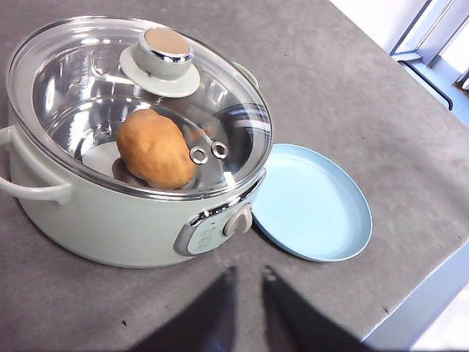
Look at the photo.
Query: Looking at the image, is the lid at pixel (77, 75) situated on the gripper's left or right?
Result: Looks like left.
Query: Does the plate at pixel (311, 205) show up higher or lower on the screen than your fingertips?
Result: In the photo, the plate at pixel (311, 205) appears higher than the fingertips.
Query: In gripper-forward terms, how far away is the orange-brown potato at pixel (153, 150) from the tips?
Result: 24.3 centimeters forward.
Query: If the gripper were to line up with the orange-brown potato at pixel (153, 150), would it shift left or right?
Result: left
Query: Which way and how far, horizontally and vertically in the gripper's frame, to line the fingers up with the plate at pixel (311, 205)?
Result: In gripper coordinates, pointing the fingers straight at the plate at pixel (311, 205) calls for a shift of 8.7 centimeters right and 12.4 centimeters down.
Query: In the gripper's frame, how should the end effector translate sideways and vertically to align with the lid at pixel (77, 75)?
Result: The in-plane displacement from the gripper axis to the lid at pixel (77, 75) amounts to 17.0 centimeters left and 5.6 centimeters up.
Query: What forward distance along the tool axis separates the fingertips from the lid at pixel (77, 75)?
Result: 28.1 centimeters forward.
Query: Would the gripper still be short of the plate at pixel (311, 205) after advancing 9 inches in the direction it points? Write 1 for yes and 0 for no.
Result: 1
